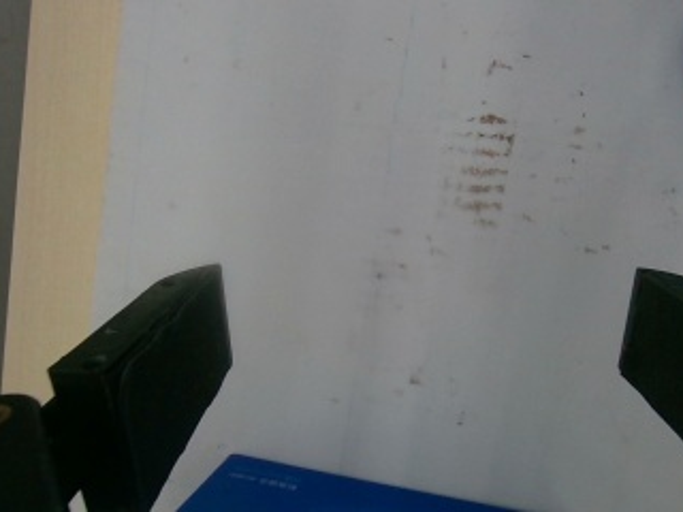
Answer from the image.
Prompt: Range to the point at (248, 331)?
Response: around 336 mm

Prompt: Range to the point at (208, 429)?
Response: around 349 mm

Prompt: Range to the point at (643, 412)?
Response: around 286 mm

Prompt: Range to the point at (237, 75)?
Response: around 322 mm

